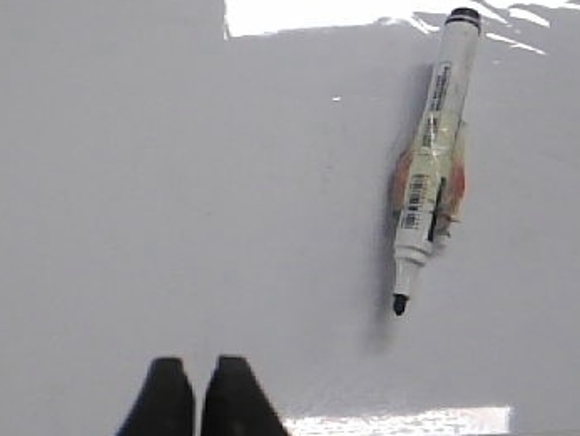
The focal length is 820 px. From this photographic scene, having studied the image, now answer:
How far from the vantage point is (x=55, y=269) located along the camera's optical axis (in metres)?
0.328

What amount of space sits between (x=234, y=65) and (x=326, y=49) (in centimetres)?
4.3

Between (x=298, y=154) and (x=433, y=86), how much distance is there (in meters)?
0.065

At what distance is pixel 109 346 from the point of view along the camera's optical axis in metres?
0.322

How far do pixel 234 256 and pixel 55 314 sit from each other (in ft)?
0.250

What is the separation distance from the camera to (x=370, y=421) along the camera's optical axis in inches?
12.95

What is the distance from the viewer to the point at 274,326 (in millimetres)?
335

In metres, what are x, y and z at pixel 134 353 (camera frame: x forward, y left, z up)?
(0.323, 0.061, -0.053)

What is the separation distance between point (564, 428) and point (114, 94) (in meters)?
0.227

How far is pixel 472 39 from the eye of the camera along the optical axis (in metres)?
0.367

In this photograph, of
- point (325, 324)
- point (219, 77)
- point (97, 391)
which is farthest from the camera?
point (219, 77)

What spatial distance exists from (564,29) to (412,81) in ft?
0.253

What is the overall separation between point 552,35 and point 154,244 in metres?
0.207

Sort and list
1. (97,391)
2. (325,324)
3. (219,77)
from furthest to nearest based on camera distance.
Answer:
(219,77) > (325,324) > (97,391)

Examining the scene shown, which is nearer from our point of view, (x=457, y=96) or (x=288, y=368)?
(x=288, y=368)

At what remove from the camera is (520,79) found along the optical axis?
38.5cm

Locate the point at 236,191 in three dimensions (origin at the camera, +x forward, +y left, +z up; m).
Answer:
(0.350, 0.023, 0.011)

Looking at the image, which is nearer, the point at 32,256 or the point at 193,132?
the point at 32,256

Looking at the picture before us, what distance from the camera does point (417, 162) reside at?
0.345m

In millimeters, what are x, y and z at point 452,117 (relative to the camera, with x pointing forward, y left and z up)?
(352, -67, 42)

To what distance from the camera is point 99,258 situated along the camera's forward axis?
1.090 feet

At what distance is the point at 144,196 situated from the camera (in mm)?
343
